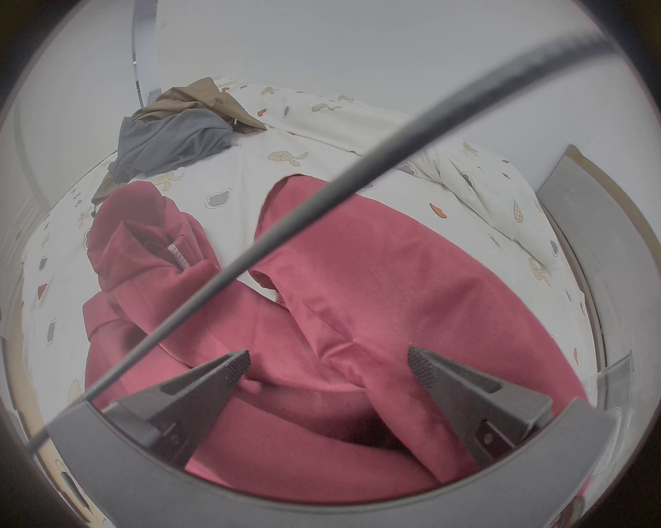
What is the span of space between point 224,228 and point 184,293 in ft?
0.458

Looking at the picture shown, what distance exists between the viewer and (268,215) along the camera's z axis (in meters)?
0.140

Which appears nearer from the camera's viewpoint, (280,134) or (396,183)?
(396,183)

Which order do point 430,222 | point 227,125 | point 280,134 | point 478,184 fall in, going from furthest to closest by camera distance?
1. point 280,134
2. point 227,125
3. point 478,184
4. point 430,222

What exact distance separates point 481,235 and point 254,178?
0.425 metres

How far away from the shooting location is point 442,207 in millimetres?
301

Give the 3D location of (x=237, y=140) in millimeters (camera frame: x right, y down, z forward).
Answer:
(-247, -329, 382)

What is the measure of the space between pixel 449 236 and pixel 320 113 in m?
0.466

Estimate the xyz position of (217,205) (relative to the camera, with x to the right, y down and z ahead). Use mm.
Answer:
(-164, -86, 227)

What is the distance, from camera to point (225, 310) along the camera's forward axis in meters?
0.117

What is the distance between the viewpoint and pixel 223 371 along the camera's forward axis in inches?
2.62

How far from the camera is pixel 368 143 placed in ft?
1.246

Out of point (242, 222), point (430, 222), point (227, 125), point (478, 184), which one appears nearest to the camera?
point (242, 222)

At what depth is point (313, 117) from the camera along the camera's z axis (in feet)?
1.375

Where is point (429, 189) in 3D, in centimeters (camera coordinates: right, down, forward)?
(21.4, -16.1, 33.8)

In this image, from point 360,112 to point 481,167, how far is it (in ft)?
1.531

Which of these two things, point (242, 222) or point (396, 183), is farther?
point (396, 183)

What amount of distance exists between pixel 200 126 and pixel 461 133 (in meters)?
0.990

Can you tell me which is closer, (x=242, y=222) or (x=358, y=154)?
(x=242, y=222)

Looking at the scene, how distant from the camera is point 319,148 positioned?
383mm

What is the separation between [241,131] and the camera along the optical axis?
41.4cm

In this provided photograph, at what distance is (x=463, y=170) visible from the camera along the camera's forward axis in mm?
311

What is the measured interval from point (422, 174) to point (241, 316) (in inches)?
17.63
